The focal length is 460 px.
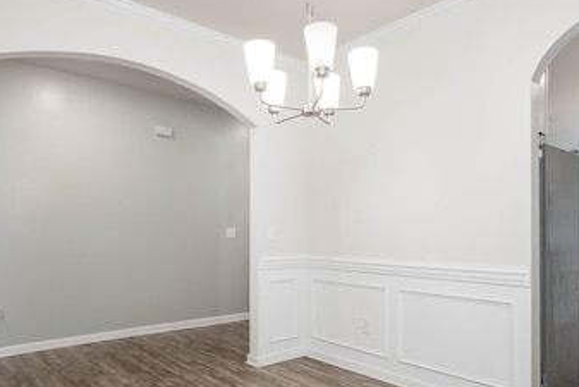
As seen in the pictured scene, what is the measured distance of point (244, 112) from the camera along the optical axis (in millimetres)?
4325

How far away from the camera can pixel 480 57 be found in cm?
335

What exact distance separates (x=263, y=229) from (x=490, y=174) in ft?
6.90

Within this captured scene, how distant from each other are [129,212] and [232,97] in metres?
2.22

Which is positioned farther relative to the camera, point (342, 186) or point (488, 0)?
point (342, 186)

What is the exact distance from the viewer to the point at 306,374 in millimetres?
4014

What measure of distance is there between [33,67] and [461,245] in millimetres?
4608

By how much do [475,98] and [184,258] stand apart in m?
4.09

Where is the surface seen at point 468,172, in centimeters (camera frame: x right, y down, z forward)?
(131, -14, 334)

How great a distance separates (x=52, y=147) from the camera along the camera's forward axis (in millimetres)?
5049

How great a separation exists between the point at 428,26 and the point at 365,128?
0.97 meters

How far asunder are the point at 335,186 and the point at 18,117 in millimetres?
3372

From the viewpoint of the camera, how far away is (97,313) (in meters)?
5.24

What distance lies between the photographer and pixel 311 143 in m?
4.76

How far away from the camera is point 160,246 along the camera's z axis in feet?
19.0

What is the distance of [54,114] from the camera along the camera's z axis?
5.07m

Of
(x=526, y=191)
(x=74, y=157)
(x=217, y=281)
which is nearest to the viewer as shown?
(x=526, y=191)

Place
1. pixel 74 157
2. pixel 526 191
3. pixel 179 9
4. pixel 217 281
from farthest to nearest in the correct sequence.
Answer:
pixel 217 281, pixel 74 157, pixel 179 9, pixel 526 191

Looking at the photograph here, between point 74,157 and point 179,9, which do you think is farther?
point 74,157

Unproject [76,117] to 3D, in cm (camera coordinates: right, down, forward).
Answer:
(-237, -83, 521)

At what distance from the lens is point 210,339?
5.30 meters

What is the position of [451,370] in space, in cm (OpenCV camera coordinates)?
(122, 134, 336)
